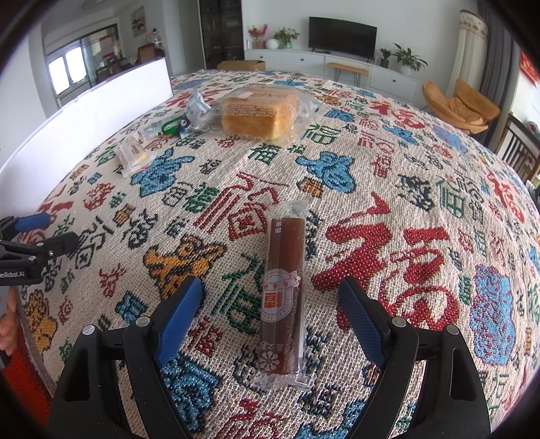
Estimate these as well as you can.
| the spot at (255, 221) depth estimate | 0.148 m |
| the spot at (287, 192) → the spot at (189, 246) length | 0.086 m |
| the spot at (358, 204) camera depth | 0.157 m |
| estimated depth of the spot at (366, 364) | 0.086 m |
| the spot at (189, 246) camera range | 0.136 m |
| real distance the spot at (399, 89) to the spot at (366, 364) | 2.806 m |
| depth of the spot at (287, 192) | 0.166 m |
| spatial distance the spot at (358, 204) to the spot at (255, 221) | 0.084 m |
